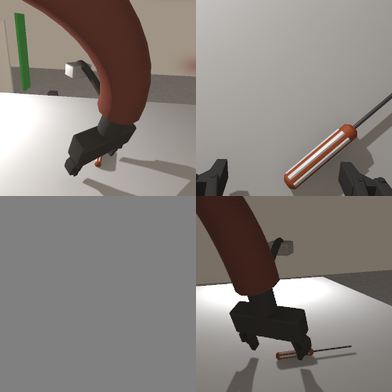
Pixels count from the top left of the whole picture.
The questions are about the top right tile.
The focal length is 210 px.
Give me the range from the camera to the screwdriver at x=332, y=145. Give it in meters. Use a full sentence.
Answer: The camera sees the screwdriver at x=332, y=145 at a depth of 0.176 meters.
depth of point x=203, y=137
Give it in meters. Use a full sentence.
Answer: The range from the camera to point x=203, y=137 is 0.179 meters.
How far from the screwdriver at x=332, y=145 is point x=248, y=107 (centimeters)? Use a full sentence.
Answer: The distance from point x=248, y=107 to the screwdriver at x=332, y=145 is 7.8 centimeters.
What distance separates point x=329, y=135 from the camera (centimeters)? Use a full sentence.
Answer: Point x=329, y=135 has a depth from the camera of 19.1 centimeters.
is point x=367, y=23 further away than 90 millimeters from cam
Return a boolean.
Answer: True
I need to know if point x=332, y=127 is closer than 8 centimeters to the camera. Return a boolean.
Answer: False
